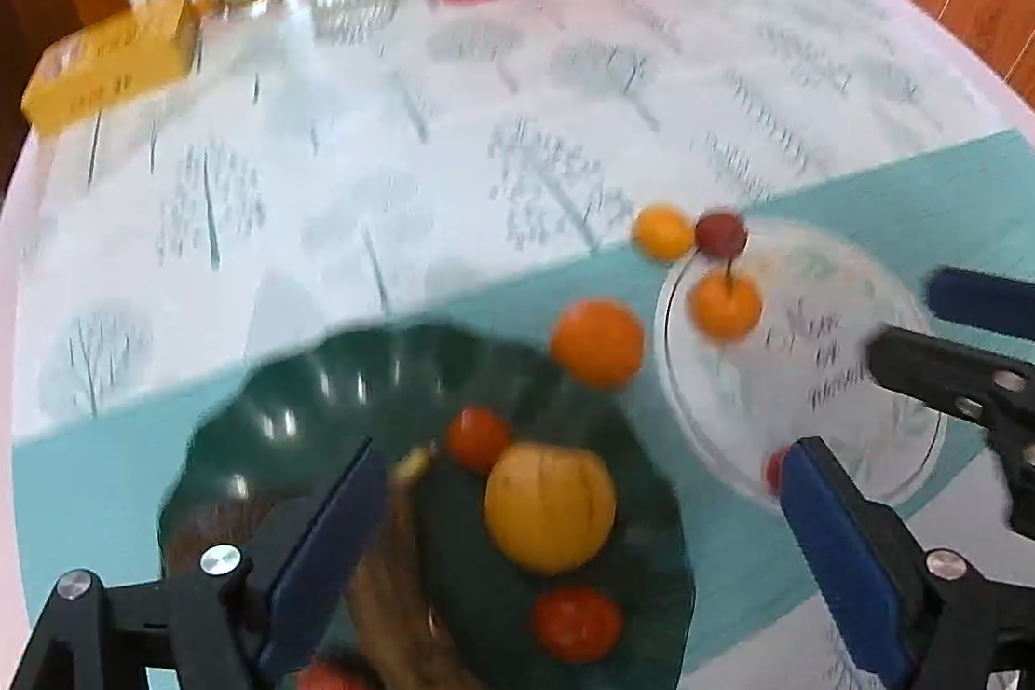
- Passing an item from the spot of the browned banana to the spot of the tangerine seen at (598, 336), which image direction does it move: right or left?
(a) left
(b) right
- b
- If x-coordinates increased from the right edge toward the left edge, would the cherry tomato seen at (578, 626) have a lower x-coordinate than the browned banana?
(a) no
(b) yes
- b
